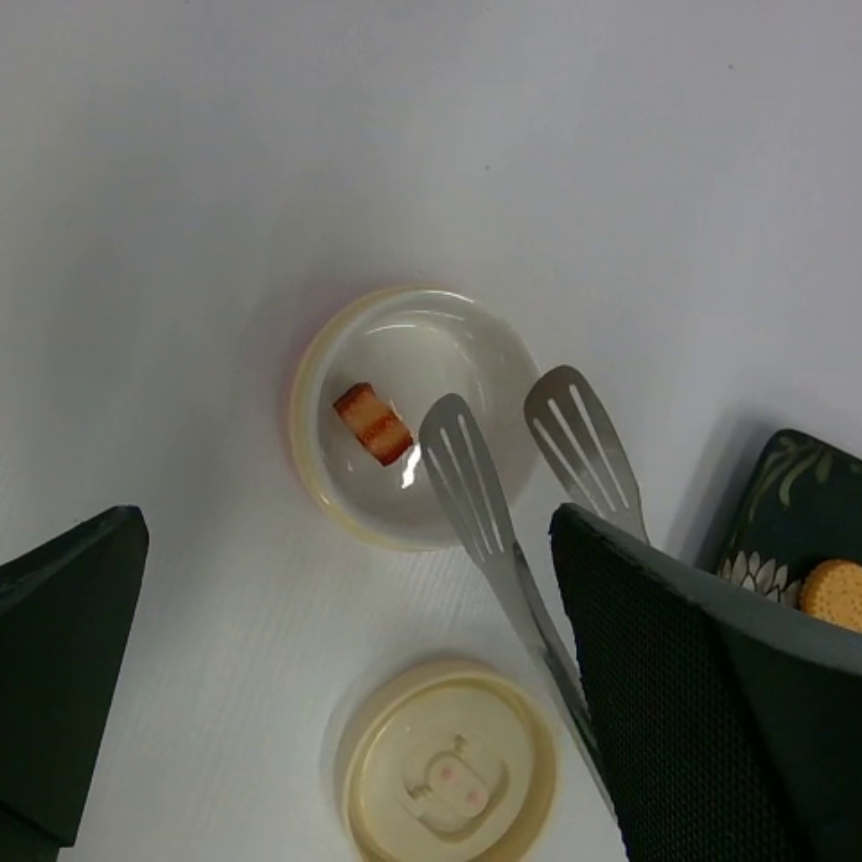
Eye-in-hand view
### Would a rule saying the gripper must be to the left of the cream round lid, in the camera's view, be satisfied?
yes

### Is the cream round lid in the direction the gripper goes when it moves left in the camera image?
no

